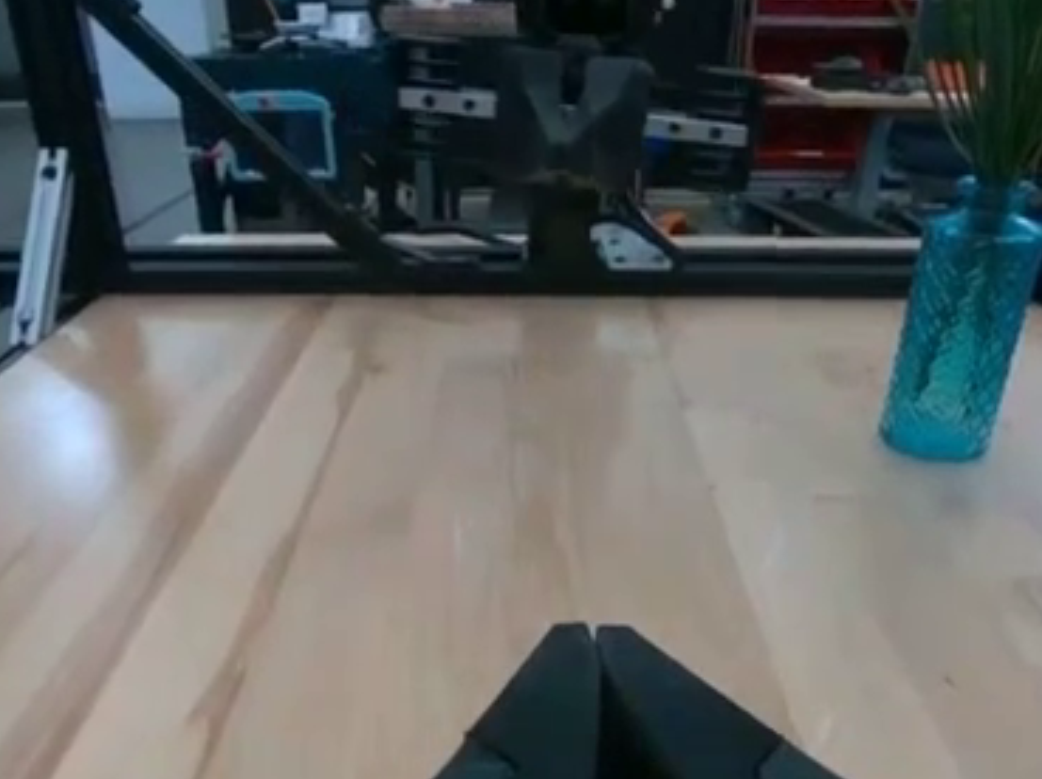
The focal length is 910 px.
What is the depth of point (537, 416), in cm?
51.0
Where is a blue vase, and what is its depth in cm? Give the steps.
Location: (986, 241)
Edges: (931, 458), (998, 189)
Span in pixels = sqrt((998 - 931)^2 + (458 - 189)^2) = 277 px
True span ≈ 13.0 cm
Distance from the camera = focal length * true span / span in pixels = 910 * 13.0 / 277 = 42.7 cm
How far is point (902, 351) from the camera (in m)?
0.464
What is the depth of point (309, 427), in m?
0.495
